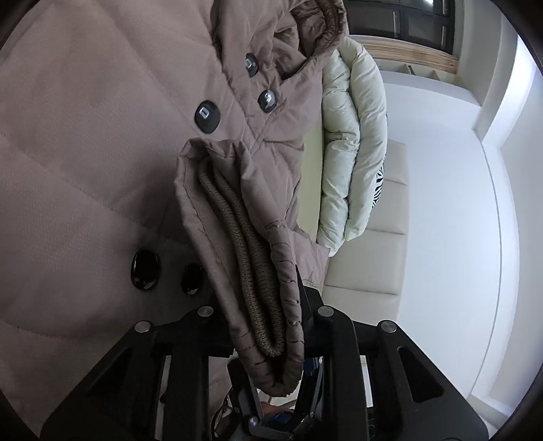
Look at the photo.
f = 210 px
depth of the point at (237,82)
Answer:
159 mm
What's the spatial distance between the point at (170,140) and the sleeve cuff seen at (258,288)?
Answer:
104 mm
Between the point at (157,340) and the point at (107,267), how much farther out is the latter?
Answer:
26 mm
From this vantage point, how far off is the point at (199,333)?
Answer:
69 mm
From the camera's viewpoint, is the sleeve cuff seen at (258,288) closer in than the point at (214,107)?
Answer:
yes
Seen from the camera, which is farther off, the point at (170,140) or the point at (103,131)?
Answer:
the point at (170,140)
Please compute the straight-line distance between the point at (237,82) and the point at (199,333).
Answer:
192 mm
